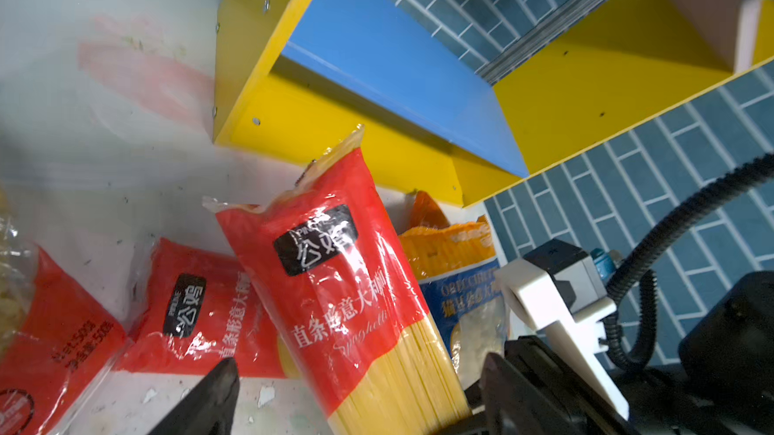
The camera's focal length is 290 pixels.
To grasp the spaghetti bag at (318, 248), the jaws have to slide left.
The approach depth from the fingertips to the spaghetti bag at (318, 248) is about 5.9 cm.
